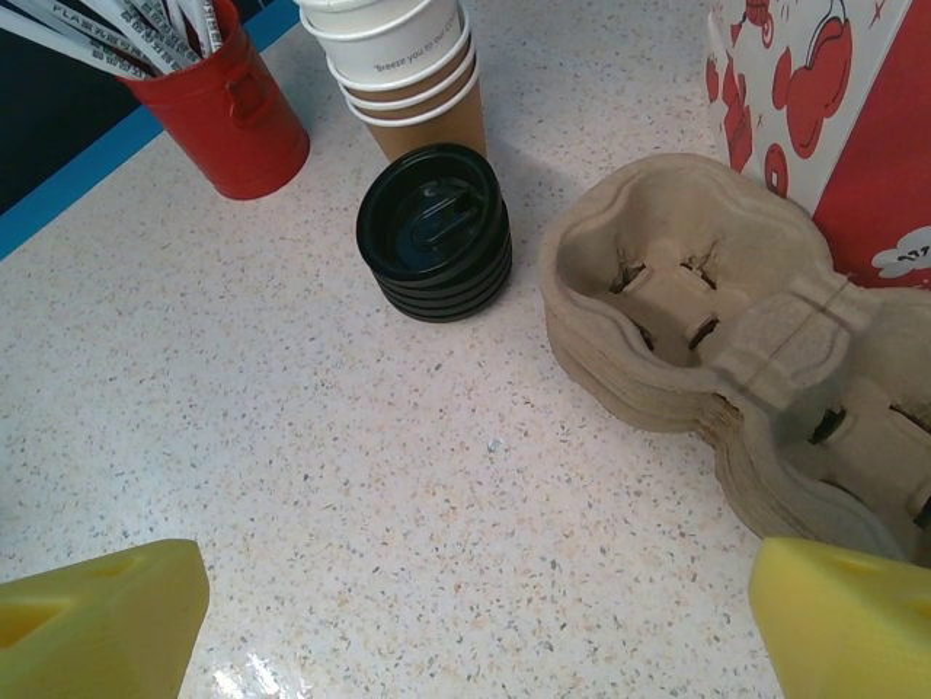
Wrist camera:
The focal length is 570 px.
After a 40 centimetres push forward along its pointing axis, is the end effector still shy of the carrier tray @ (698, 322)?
no

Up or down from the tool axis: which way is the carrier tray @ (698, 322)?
down

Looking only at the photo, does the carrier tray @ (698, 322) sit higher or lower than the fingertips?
higher

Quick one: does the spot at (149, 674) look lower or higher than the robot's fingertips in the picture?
lower

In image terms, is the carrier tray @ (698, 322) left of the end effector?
no

